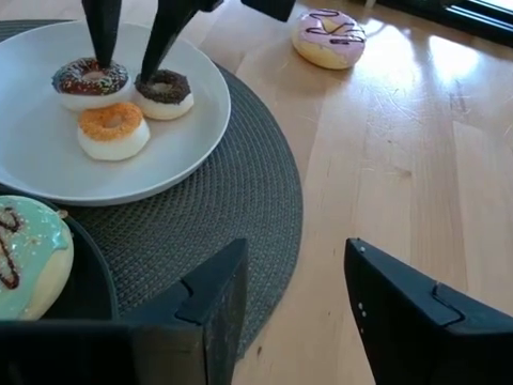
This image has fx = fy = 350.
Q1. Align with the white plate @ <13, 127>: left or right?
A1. Left

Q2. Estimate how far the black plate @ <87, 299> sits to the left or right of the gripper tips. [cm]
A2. 10.7 cm to the left

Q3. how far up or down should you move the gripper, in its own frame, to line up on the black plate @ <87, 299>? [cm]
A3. 6.2 cm down

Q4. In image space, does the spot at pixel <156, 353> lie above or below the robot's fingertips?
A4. Below

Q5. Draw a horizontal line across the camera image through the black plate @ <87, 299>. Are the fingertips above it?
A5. Yes

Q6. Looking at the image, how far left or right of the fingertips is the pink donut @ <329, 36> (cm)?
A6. 5.9 cm to the right

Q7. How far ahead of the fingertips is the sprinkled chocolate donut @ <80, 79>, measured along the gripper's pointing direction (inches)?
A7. 7.1 in

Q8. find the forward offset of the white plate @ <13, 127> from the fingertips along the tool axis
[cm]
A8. 15.8 cm

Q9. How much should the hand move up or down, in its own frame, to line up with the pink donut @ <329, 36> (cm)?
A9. 9.0 cm up

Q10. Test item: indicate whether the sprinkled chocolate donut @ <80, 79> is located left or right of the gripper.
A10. Left

